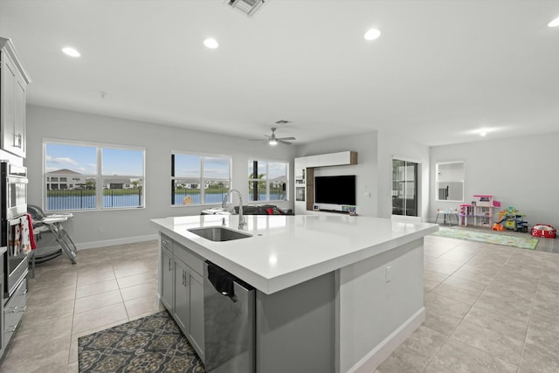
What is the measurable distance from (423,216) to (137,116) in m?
8.81

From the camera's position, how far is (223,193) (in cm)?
686

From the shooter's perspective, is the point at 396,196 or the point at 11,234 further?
the point at 396,196

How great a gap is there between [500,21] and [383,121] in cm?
332

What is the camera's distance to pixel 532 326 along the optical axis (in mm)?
2289

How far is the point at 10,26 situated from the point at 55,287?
290 cm

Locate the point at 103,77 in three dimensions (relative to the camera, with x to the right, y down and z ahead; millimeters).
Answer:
(-2337, -1450, 3258)

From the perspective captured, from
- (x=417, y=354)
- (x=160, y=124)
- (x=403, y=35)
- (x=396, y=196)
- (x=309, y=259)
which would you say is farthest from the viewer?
(x=396, y=196)

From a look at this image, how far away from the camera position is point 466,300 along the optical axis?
9.12 feet

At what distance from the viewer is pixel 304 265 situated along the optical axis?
1196 mm

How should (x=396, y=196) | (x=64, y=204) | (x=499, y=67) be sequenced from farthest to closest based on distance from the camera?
(x=396, y=196), (x=64, y=204), (x=499, y=67)

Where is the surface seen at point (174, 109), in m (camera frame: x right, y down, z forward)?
(-1.97, -1.44, 4.59)

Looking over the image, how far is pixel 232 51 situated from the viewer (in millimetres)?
2625

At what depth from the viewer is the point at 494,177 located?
7.30m

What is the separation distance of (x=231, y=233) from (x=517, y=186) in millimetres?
8569

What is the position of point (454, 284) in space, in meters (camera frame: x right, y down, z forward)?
(2.31, 1.29, 3.23)

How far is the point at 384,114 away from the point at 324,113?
3.96 ft

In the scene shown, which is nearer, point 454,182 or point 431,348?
point 431,348

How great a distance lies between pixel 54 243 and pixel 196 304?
4.36m

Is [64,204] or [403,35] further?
[64,204]

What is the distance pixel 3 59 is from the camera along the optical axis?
1.92 meters

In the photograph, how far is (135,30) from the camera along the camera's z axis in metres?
2.28

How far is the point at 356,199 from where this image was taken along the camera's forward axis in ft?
22.3
